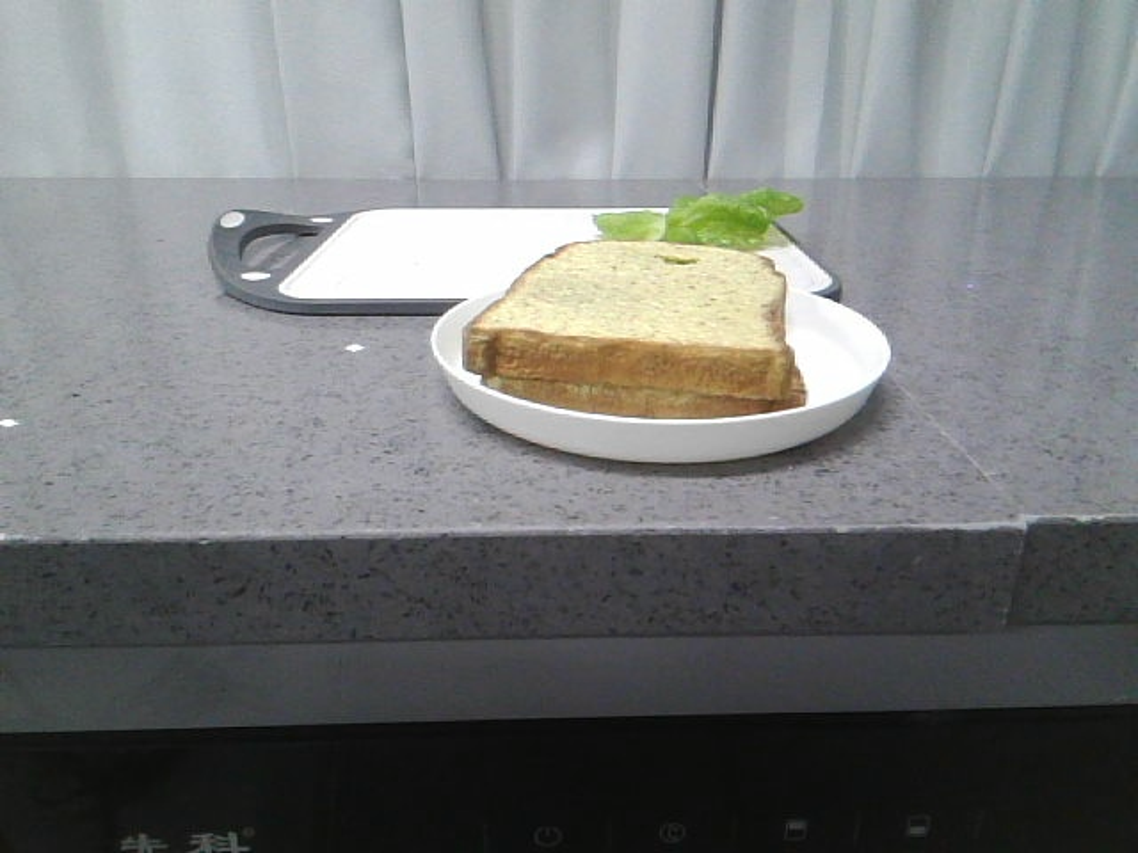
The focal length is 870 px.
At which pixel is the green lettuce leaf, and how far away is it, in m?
(737, 215), 0.542 m
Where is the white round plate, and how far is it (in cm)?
(841, 356), 37.4 cm
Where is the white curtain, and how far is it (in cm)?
(91, 89), 81.6 cm
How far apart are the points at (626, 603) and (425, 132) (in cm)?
66.2
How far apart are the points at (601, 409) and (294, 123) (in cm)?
64.0
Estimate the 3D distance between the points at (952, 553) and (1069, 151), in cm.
78.3
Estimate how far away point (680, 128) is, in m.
0.825
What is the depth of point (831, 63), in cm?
83.8
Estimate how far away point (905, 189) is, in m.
0.868
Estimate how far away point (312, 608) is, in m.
0.269
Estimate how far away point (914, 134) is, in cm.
86.0
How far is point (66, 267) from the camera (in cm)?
86.6
